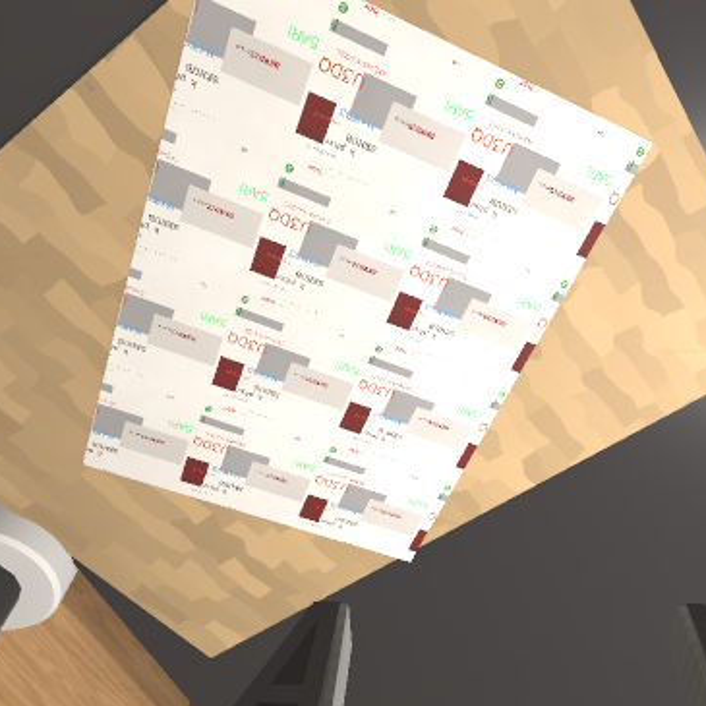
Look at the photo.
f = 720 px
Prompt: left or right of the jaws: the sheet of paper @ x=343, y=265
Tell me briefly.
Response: Going by the photo, left.

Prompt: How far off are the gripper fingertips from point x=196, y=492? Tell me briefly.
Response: Distance is 378 mm.

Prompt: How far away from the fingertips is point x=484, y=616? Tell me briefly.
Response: Approximately 429 mm.

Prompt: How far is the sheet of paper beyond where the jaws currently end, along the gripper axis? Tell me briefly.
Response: The sheet of paper is 274 mm ahead.

